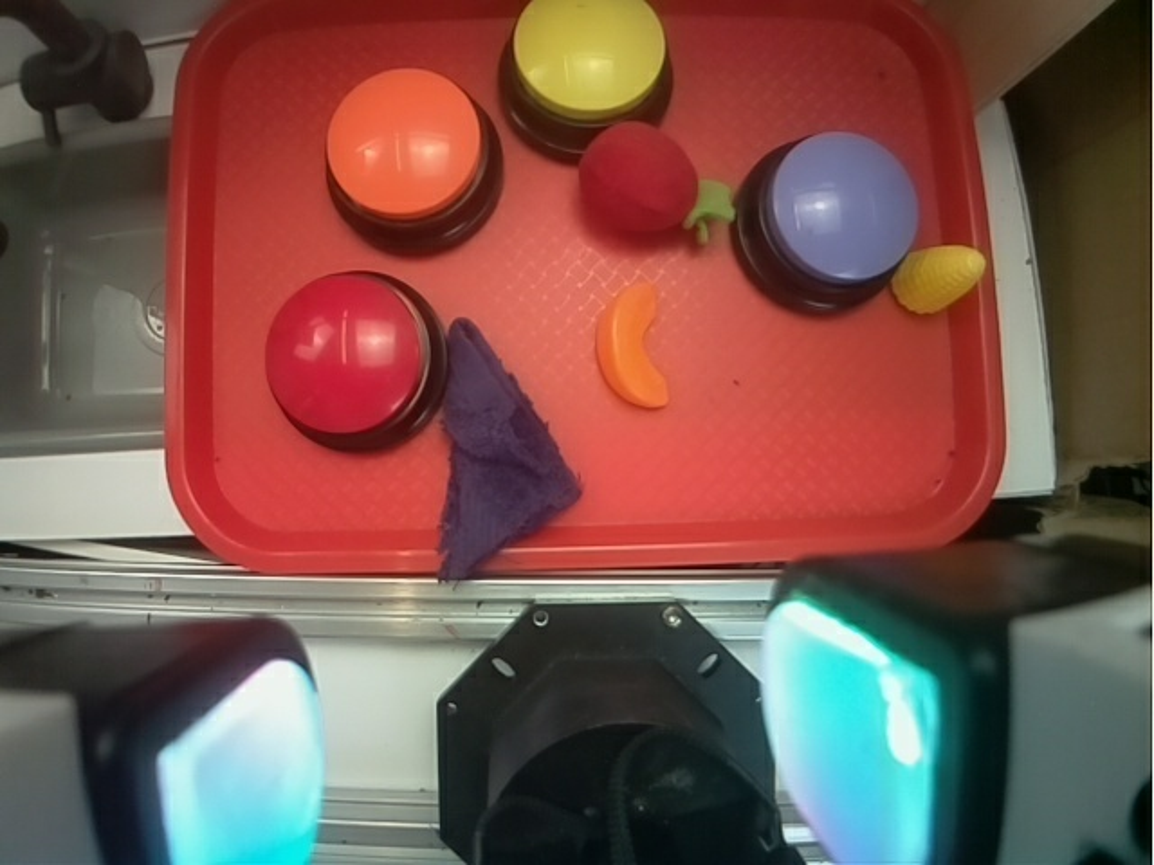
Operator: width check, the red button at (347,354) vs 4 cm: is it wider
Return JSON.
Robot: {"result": true}
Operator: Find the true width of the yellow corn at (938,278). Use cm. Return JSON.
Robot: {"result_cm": 3.9}
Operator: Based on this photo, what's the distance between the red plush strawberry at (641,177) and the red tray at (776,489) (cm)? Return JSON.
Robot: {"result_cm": 15.9}
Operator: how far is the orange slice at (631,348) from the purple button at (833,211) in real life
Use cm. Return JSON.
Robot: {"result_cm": 10.9}
